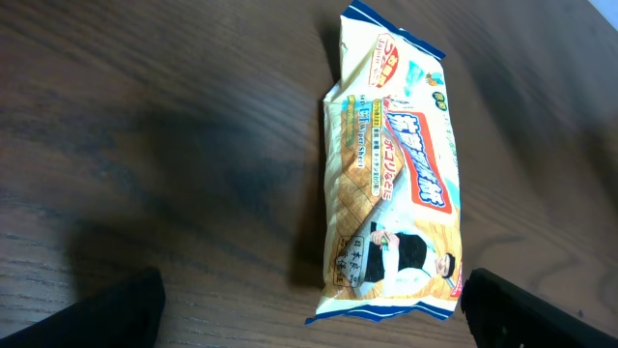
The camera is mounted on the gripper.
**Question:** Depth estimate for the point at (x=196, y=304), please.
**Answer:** 162 mm

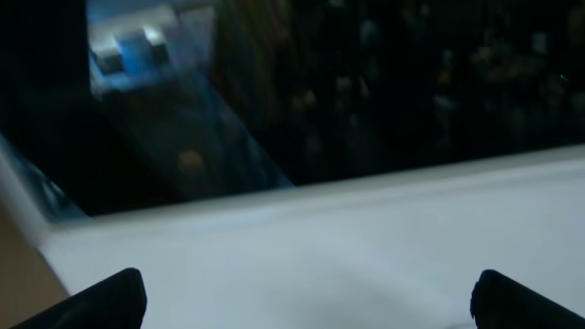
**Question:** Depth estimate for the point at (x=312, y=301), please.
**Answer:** 631 mm

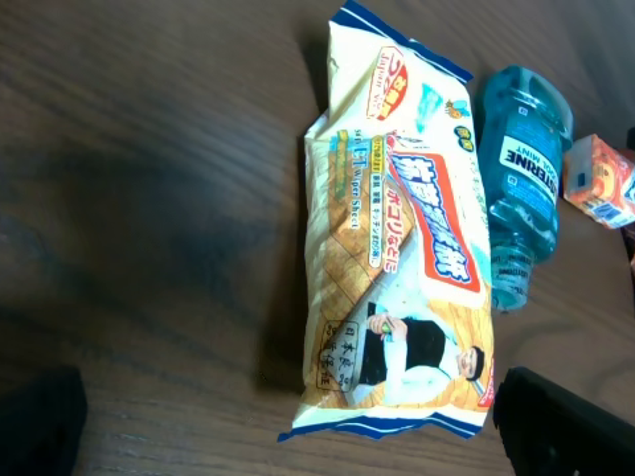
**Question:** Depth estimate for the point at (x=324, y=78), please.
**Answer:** 251 mm

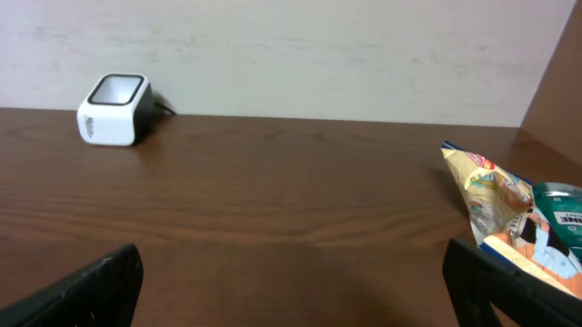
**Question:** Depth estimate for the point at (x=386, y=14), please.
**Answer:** 526 mm

